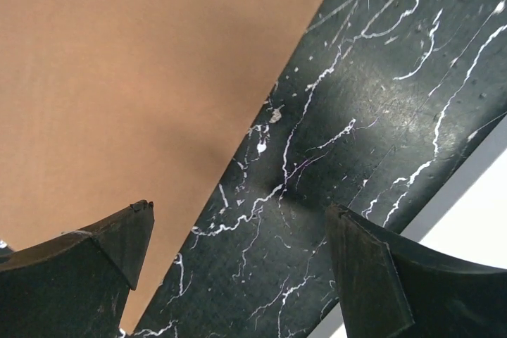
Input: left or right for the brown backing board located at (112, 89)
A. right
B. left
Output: B. left
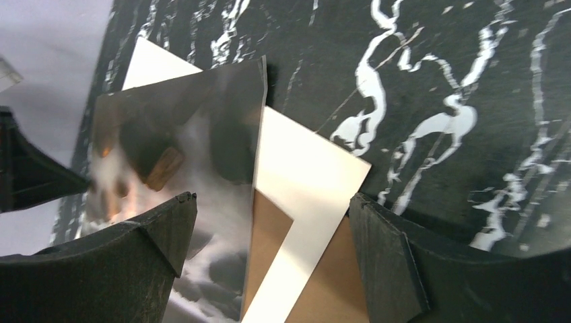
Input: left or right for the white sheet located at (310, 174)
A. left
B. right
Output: B. right
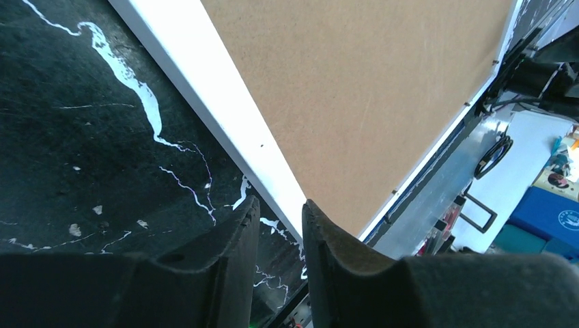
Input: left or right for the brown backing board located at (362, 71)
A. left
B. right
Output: B. right
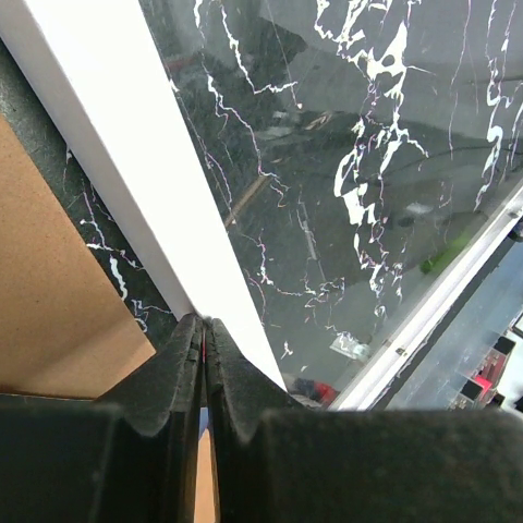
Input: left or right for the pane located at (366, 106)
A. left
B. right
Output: B. right
